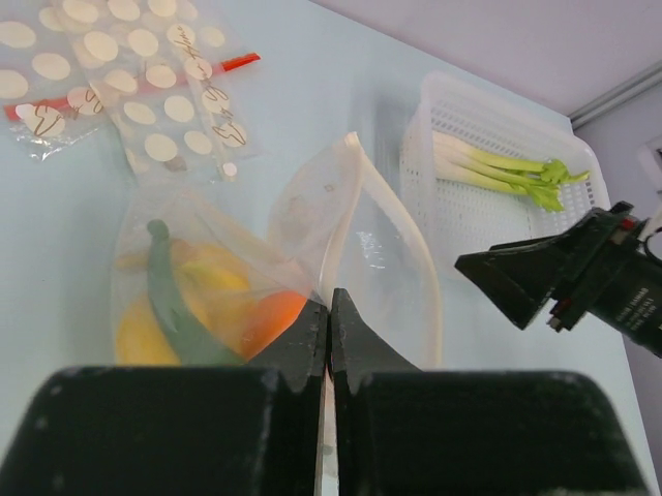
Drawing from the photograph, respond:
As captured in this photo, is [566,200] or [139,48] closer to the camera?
[139,48]

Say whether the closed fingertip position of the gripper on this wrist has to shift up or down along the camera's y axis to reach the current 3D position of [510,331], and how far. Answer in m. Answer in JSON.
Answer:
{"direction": "down", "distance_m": 0.095}

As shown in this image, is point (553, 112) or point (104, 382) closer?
point (104, 382)

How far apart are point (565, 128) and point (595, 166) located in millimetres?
263

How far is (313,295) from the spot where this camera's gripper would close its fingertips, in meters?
0.02

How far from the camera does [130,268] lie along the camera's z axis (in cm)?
34.4

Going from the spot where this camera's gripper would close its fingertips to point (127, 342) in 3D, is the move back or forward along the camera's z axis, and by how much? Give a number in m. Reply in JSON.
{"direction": "forward", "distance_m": 0.160}

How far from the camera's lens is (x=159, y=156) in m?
0.39

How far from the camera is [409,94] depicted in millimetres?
616

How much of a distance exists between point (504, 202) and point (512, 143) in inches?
3.61

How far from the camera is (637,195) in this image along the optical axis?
75.2cm

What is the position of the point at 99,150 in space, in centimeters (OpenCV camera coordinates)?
(-22.1, -9.5, 37.7)

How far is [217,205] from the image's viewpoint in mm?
416

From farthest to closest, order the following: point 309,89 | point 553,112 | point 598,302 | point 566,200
1. point 553,112
2. point 566,200
3. point 309,89
4. point 598,302

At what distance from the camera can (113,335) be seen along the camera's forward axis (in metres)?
0.34

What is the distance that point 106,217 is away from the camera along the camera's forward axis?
0.36m

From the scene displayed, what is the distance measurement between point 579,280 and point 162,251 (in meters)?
0.33

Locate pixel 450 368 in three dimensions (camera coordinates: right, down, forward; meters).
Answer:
(0.143, 0.145, 0.498)

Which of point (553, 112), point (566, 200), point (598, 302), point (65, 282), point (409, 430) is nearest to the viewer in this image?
point (409, 430)

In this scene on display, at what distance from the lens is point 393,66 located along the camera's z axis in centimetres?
61.8

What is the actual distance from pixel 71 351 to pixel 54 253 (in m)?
0.08

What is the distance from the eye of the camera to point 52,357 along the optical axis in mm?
317

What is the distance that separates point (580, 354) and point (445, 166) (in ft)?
1.22

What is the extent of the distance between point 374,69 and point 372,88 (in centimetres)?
3.7

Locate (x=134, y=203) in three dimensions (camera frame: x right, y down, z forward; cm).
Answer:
(-18.7, -4.5, 37.7)

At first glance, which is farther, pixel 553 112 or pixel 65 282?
pixel 553 112

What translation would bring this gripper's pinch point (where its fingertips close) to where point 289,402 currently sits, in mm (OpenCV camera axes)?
(-3, -2, -107)
